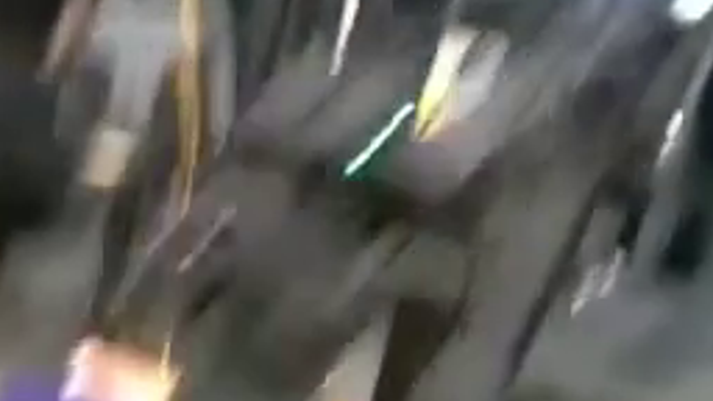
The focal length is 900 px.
<question>distance from camera to the person at <1, 1>?</question>
<answer>3.5m</answer>
<question>is the spot at pixel <667, 321> behind the spot at pixel <246, 37> depth-wise
(Y/N)</question>
<answer>N</answer>
<question>Camera-to-spot at pixel <196, 82> range?</question>
<answer>3.4m</answer>
<question>Distance from the spot at pixel <686, 385> to the person at <1, 1>?</question>
<answer>3.1m</answer>
<question>Compared with the spot at pixel <692, 265>, is the spot at pixel <686, 385> closer to the camera? (Y/N)</question>
<answer>Y</answer>
